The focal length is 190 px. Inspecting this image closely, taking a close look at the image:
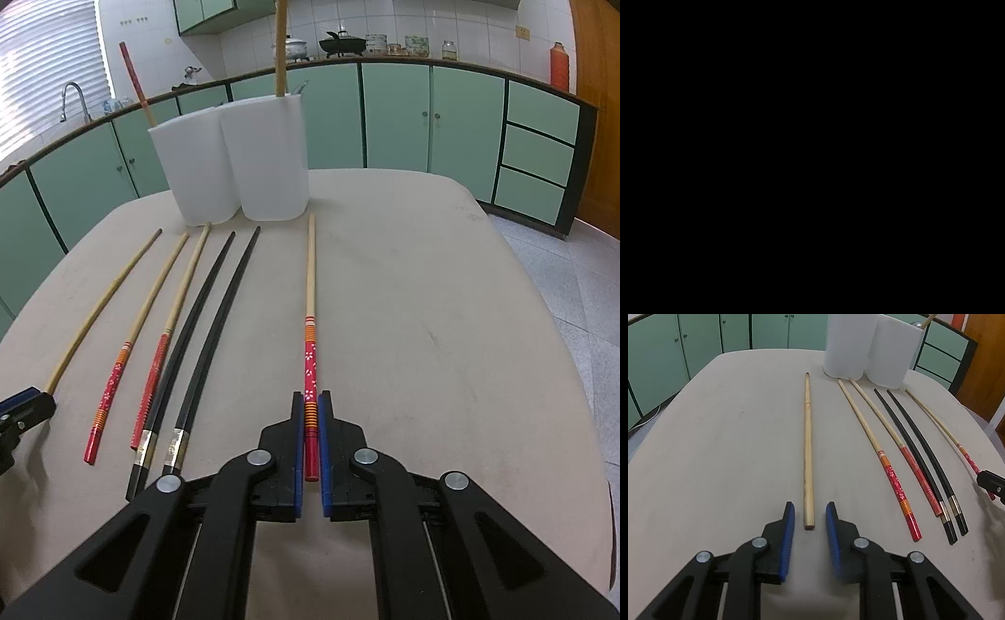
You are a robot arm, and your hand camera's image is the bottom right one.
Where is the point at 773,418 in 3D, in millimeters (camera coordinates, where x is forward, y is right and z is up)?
(190, -46, 52)

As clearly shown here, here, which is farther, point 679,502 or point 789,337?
point 789,337

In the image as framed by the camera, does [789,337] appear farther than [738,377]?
Yes

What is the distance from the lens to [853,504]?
0.137 metres

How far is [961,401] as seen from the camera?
165.3cm

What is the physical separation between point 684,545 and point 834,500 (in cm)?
11.7

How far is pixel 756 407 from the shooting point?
20.0cm

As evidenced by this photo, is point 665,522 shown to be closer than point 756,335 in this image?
Yes

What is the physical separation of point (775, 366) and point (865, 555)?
1.043 ft

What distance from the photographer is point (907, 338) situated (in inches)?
7.99

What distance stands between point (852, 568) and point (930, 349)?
1.702 meters

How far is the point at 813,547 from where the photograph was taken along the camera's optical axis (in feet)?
0.369

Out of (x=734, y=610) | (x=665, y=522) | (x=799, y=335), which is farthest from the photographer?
(x=799, y=335)

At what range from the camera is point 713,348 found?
1.178 metres

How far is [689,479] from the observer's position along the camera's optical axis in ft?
0.431

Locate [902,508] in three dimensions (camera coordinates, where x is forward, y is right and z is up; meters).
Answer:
(0.136, 0.070, -0.033)

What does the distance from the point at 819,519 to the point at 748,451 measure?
8.7 centimetres

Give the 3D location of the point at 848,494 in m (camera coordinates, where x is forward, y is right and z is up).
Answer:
(0.141, 0.025, -0.022)

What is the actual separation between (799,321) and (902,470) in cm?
177.5

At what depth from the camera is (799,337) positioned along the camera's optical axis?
143.4 cm

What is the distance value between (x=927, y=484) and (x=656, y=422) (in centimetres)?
32.7

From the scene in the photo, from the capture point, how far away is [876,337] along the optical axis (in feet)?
0.719

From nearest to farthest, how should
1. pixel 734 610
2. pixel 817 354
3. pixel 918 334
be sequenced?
pixel 734 610 → pixel 918 334 → pixel 817 354
